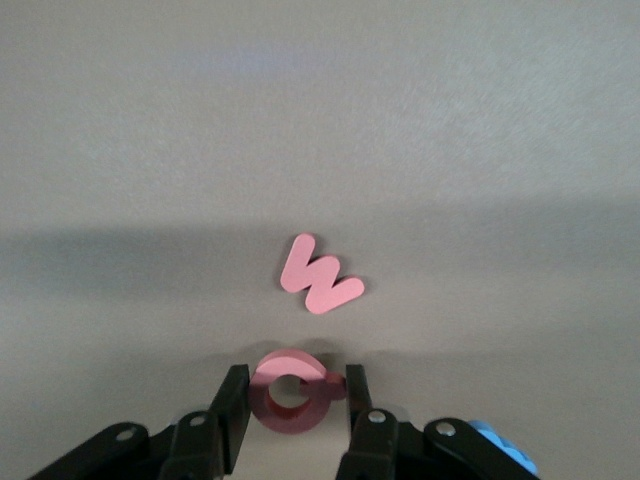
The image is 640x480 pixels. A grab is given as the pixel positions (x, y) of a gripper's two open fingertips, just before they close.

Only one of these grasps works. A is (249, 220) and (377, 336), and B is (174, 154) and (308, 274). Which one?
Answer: A

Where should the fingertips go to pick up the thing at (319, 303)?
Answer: [[280, 314], [354, 237]]

